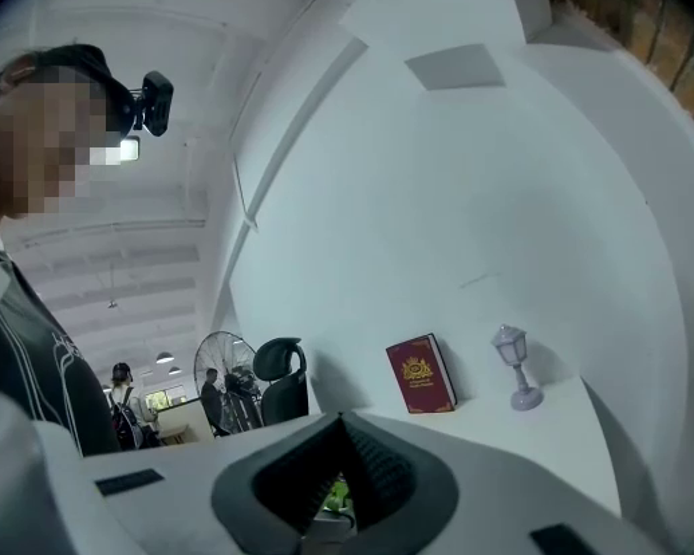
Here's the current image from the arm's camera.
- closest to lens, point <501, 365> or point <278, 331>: Point <501, 365>
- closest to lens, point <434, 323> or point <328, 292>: Point <434, 323>
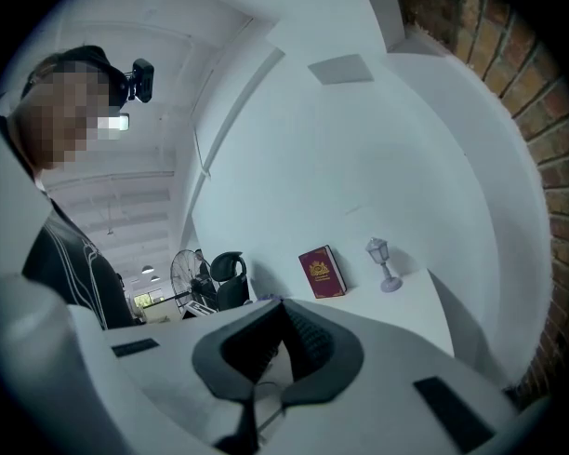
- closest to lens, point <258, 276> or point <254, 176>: Point <254, 176>
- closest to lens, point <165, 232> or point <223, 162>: Point <223, 162>
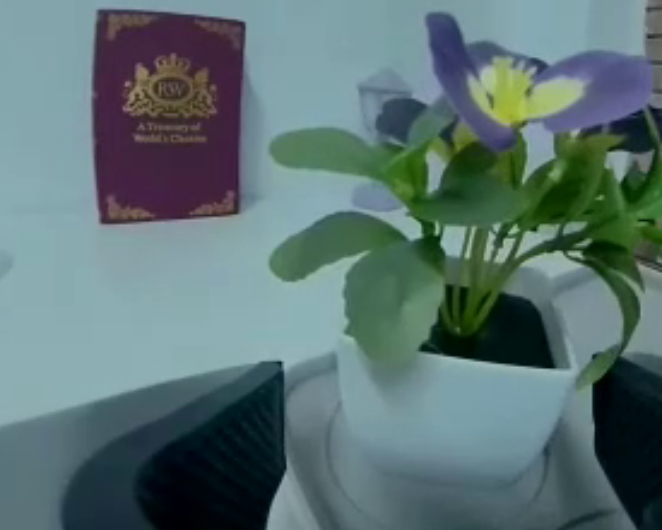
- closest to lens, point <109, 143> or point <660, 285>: Point <660, 285>
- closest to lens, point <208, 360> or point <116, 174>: Point <208, 360>
